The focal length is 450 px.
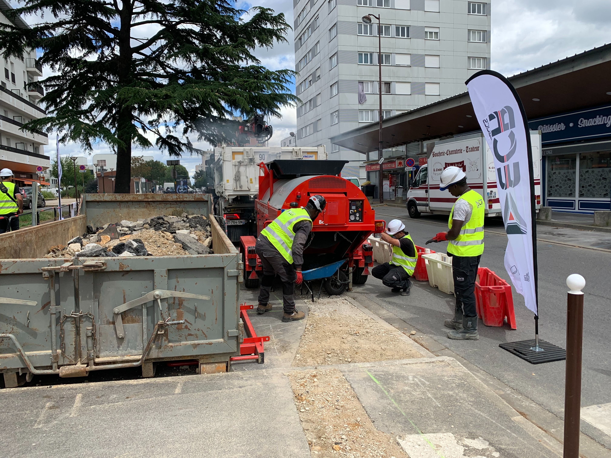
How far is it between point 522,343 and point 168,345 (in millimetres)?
3620

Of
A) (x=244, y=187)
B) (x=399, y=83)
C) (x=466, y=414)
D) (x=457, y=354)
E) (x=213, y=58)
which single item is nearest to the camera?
(x=466, y=414)

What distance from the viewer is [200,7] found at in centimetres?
1684

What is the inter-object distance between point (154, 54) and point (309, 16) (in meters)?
40.8

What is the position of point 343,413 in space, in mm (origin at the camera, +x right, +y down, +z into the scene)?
(271, 1322, 3232)

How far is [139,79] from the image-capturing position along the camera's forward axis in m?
16.5

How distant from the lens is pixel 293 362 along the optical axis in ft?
14.3

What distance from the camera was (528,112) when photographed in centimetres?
1952

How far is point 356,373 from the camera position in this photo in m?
3.87

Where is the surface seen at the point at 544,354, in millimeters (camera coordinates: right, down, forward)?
(2377, 1249, 4496)

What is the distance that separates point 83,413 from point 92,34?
1725cm

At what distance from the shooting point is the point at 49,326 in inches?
135

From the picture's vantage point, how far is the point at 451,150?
54.3 feet

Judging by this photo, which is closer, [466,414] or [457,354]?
[466,414]

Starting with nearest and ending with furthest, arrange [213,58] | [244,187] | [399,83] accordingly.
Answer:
[244,187]
[213,58]
[399,83]

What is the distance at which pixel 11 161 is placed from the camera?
138 ft

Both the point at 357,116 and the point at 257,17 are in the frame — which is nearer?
the point at 257,17

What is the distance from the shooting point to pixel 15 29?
53.3 ft

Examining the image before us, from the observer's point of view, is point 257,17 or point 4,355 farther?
point 257,17

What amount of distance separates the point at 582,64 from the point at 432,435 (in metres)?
15.4

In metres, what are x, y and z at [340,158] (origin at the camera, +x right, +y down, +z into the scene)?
(3.53, -7.10, 45.38)

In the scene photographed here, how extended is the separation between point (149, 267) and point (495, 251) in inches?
357

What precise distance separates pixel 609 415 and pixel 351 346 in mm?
2282
